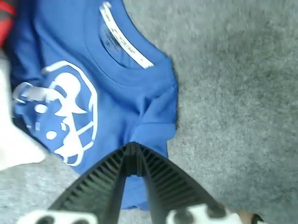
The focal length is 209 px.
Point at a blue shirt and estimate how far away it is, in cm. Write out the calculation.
Position in the image: (121, 93)
Opposite edges: (12, 87), (176, 87)
Apparent size = 176 - 12 = 164 px
True size ~ 19.3 cm
Depth = focal length * true size / apparent size = 209 * 19.3 / 164 = 24.6 cm
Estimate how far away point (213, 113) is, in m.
0.24
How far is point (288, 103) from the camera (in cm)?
22.7
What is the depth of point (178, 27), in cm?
23.6
